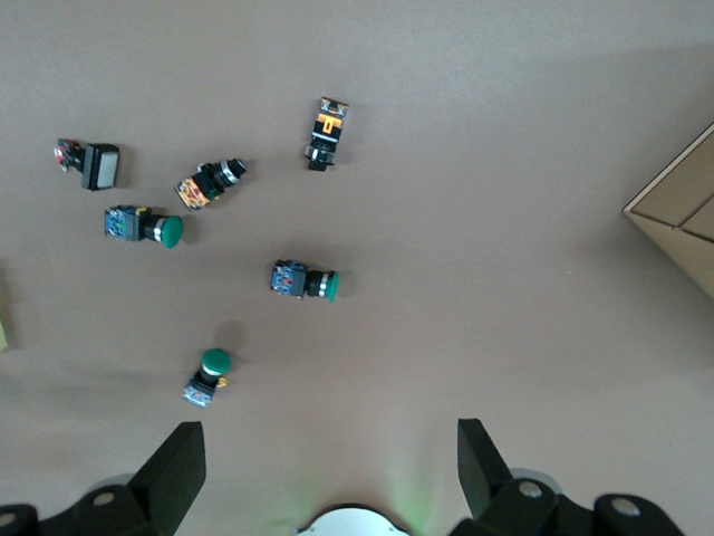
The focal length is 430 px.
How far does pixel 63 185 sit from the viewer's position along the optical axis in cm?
50.3

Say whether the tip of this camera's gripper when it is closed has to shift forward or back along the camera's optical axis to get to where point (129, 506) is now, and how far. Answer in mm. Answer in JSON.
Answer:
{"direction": "back", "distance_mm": 64}

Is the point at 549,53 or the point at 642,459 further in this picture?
the point at 642,459

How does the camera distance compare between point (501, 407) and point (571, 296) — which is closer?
point (571, 296)

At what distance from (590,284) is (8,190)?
71.8cm

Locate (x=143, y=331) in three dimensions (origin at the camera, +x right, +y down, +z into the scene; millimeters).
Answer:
(-288, 81, 571)

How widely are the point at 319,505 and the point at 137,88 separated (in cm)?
63.2

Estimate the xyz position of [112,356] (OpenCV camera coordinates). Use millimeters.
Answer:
(-338, 119, 585)

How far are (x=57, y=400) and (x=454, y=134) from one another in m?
0.649

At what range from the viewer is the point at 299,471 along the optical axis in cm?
65.4

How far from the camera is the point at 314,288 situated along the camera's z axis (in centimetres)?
52.0

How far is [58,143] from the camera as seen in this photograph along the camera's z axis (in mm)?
472

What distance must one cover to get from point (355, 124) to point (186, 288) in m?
0.293

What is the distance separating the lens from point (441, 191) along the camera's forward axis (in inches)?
19.82

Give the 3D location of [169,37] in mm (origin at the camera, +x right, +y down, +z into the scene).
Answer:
(-200, -243, 448)

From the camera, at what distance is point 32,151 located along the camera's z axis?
1.606ft

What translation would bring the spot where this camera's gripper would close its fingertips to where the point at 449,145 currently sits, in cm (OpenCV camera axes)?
(11.1, -19.9, 32.2)

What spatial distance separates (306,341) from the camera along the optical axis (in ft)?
1.884

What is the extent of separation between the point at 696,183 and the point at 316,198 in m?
0.404

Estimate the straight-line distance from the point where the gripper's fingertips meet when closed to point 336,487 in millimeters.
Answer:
572

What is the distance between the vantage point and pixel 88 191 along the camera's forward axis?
506mm

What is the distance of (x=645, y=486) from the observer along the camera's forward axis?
0.659 m

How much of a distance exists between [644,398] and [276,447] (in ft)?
1.748

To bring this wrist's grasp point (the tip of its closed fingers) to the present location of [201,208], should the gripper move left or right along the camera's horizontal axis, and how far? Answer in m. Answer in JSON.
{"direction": "left", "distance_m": 0.172}

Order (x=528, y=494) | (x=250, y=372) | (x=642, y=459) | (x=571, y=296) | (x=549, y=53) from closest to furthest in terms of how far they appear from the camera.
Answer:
(x=528, y=494)
(x=549, y=53)
(x=571, y=296)
(x=250, y=372)
(x=642, y=459)

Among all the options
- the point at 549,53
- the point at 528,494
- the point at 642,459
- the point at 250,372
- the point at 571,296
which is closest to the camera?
the point at 528,494
